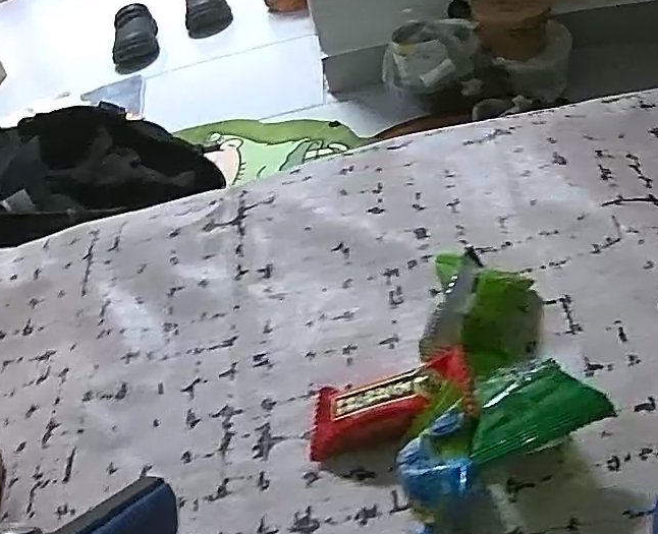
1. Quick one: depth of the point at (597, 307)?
Depth: 32.0 centimetres.
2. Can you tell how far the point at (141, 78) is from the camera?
The camera is 169.3 centimetres from the point at (141, 78).
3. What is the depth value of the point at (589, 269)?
Estimated at 33.5 centimetres.
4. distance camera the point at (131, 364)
Roughly 38.5 centimetres from the viewpoint.
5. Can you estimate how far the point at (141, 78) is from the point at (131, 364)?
It comes to 143.5 centimetres.
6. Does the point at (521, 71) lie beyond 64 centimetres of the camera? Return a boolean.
True
